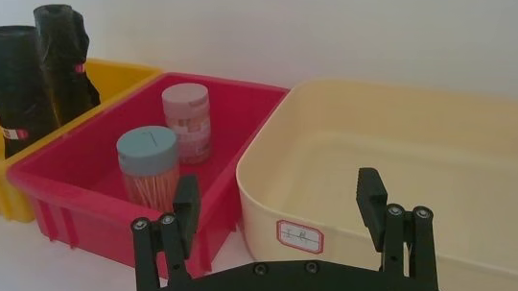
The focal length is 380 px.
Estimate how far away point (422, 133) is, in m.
0.441
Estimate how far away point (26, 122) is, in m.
0.358
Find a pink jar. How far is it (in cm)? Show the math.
Position in the image: (185, 100)
Opposite edges: (184, 83), (190, 164)
Size in pixels = √((190 − 184)² + (164 − 83)²) = 81 px
True size ≈ 8.9 cm
Depth = focal length × true size ÷ size in pixels = 380 × 8.9 ÷ 81 = 41.8 cm
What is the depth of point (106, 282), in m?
0.291
